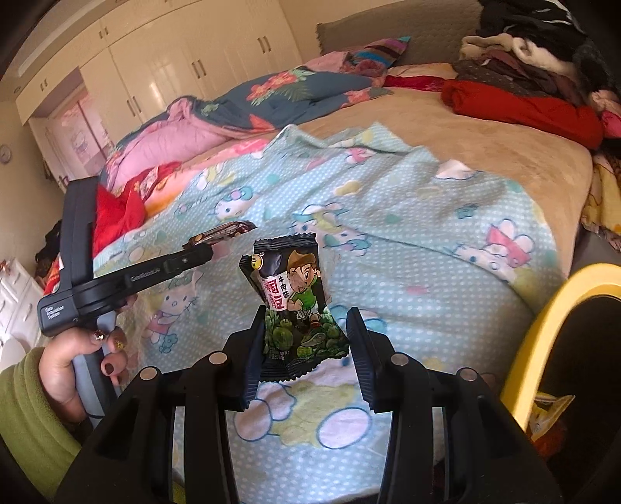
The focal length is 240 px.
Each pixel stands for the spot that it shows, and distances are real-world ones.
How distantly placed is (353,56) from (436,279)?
159.3 cm

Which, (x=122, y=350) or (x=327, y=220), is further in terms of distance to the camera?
(x=327, y=220)

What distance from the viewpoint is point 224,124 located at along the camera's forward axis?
827mm

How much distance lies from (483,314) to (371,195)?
0.593 feet

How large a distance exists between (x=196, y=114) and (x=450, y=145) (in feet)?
3.540

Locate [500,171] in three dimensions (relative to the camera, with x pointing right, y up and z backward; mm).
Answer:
(282, 123, -250)

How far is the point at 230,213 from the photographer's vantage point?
354 millimetres

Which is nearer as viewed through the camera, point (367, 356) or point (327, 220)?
point (367, 356)

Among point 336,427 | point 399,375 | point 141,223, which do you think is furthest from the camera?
point 141,223

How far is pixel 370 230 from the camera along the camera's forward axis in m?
0.234

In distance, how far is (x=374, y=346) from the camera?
0.086 metres

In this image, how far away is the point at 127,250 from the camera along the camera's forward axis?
392 mm

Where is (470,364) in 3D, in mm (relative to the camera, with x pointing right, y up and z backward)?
(110, -75, -122)

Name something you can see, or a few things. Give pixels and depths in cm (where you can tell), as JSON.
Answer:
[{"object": "black snack packet", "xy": [295, 298], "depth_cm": 11.6}, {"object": "yellow-rimmed bin", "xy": [550, 310]}]

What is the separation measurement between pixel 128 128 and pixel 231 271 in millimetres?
2727

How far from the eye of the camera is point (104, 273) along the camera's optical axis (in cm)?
37.0

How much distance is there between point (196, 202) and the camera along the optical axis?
40.2 cm

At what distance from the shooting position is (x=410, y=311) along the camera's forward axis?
0.525 ft
